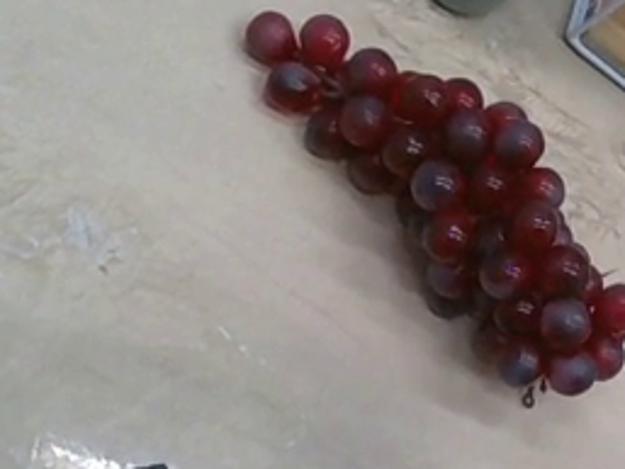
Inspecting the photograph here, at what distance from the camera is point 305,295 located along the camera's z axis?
0.382 metres

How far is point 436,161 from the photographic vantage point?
1.200 feet

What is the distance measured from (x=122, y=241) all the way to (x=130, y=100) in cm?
5.6

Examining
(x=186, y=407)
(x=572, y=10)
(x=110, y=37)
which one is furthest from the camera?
(x=572, y=10)

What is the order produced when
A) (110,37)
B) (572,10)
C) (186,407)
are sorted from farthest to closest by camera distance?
(572,10) → (110,37) → (186,407)

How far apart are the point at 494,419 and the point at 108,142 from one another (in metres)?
0.189

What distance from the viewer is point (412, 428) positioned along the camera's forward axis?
380mm

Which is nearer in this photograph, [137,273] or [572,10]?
[137,273]

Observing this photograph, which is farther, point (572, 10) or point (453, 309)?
point (572, 10)

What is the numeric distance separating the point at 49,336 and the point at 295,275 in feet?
0.311

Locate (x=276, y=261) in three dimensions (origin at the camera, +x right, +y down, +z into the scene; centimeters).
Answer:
(-1.3, 1.1, 38.2)

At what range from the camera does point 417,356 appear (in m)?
0.393

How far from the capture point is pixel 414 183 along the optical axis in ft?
1.202

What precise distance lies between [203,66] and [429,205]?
4.22 inches

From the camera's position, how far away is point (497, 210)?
37.0cm

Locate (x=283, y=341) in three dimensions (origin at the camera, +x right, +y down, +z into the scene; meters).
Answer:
(-0.011, 0.042, 0.371)

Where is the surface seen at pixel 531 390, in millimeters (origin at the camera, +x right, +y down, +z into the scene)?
(95, 68, 403)

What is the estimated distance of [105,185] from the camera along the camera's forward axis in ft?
1.196

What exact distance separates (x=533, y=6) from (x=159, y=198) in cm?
23.5

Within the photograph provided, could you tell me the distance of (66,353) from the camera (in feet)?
1.106

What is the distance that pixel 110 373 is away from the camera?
34.1 cm

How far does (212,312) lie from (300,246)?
0.047 m
